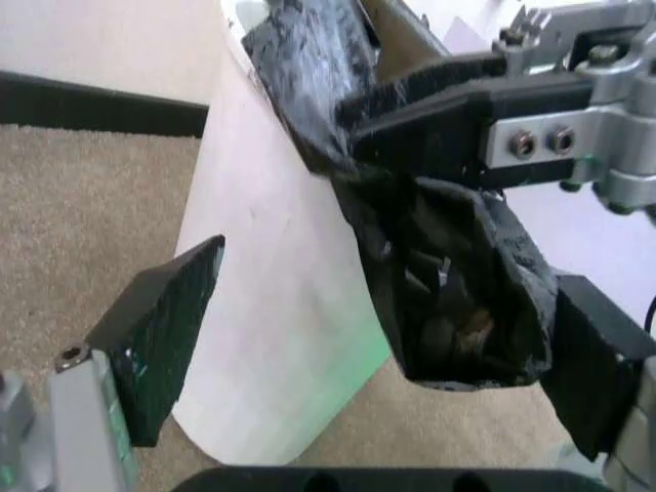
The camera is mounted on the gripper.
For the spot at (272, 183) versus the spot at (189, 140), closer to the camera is the spot at (272, 183).
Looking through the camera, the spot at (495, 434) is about 0.613 m away.
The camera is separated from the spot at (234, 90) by 0.198 m.
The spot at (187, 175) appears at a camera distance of 0.557 m.
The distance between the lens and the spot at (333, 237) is 0.197 m.
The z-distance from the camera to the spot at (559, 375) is 0.090 m.
